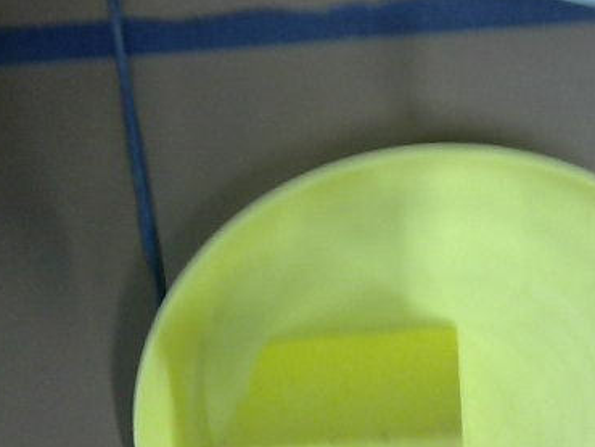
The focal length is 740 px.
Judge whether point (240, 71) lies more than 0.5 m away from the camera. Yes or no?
No
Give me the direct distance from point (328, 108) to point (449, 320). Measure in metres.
About 0.074 m
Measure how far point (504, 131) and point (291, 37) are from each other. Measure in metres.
About 0.066 m
